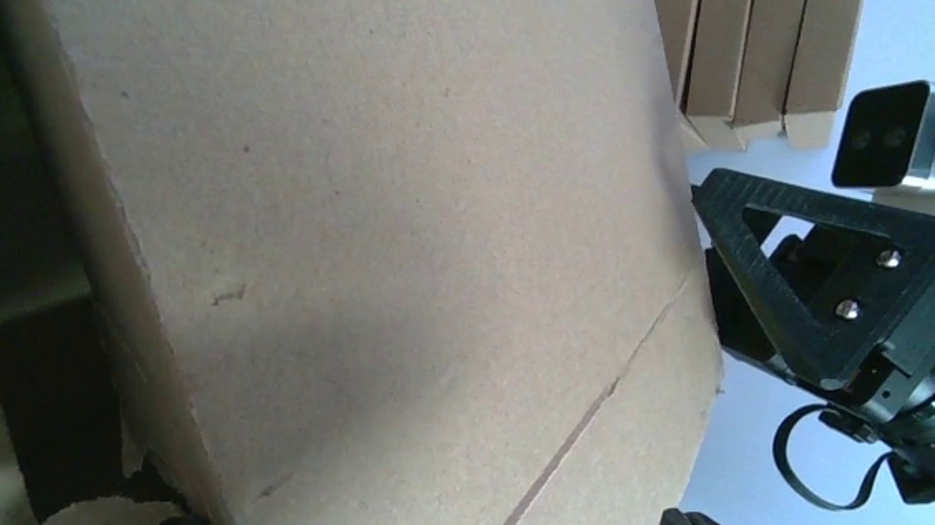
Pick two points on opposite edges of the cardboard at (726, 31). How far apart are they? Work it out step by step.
True size ~ 3.1 cm
Edges: (697, 29), (745, 33)
Size in pixels = sqrt((745 - 697)**2 + (33 - 29)**2) = 48 px
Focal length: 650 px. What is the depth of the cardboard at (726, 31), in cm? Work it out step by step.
Depth = focal length * true size / size in pixels = 650 * 3.1 / 48 = 42.0 cm
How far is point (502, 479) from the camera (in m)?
0.141
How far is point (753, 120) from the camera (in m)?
0.452
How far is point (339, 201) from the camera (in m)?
0.107
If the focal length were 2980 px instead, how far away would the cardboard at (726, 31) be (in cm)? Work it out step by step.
Depth = focal length * true size / size in pixels = 2980 * 3.1 / 48 = 192.5 cm
